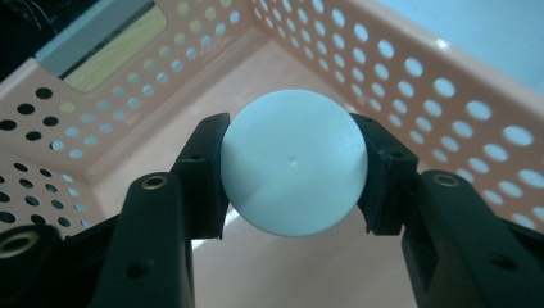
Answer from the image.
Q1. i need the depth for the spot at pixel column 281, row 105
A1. Approximately 9.1 cm.

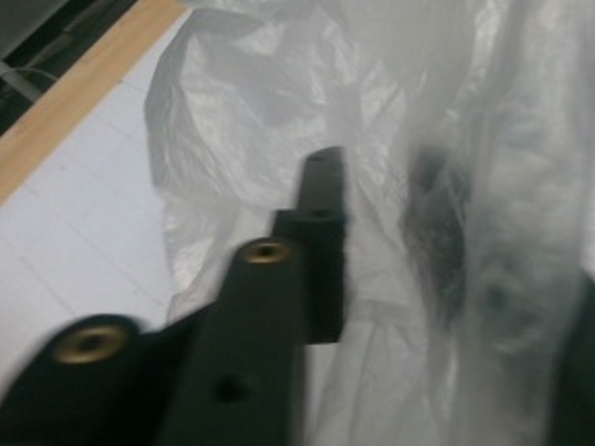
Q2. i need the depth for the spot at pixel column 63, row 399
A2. Approximately 5.6 cm.

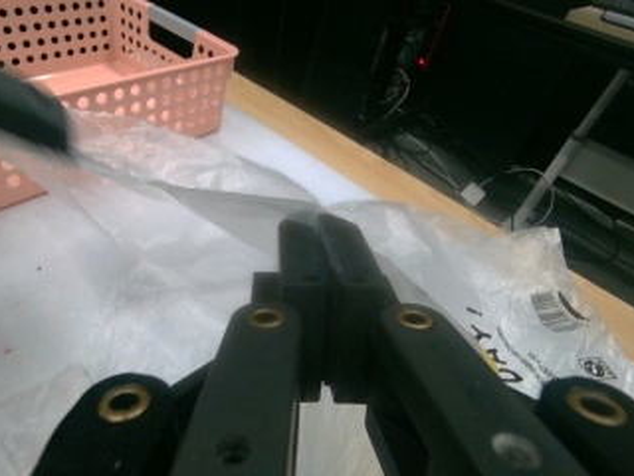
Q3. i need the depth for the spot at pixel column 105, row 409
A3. Approximately 5.4 cm.

